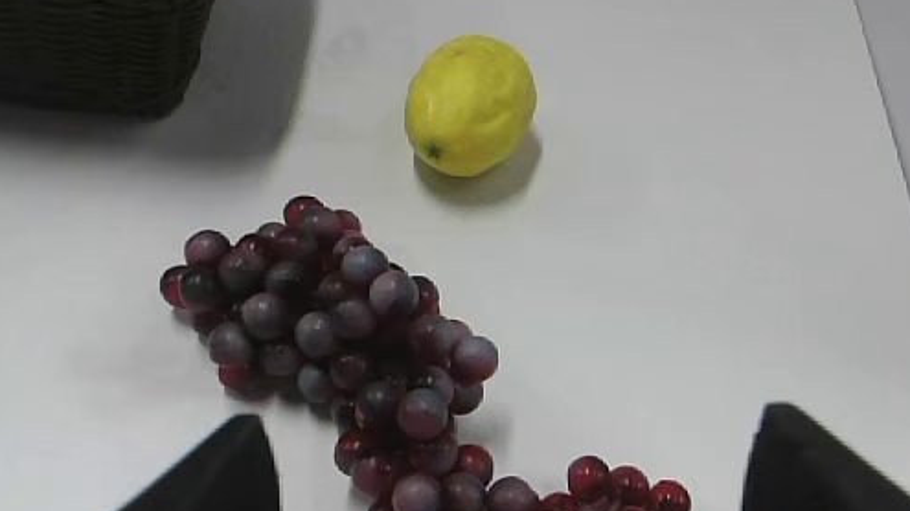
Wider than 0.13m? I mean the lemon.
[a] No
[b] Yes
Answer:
a
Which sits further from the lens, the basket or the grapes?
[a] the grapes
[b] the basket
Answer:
b
